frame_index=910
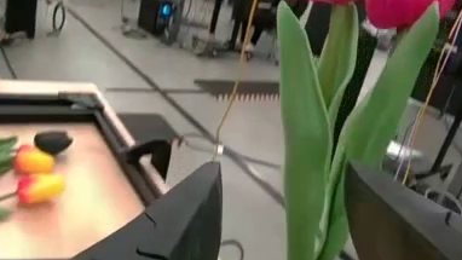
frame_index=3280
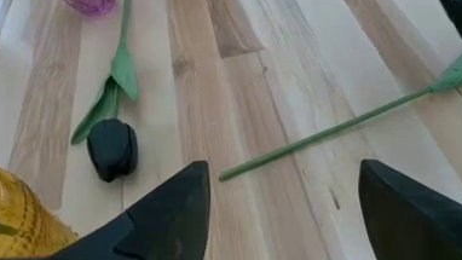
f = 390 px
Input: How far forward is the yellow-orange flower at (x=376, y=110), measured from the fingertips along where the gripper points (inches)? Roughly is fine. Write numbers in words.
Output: seven inches
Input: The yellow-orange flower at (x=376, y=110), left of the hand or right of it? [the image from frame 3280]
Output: right
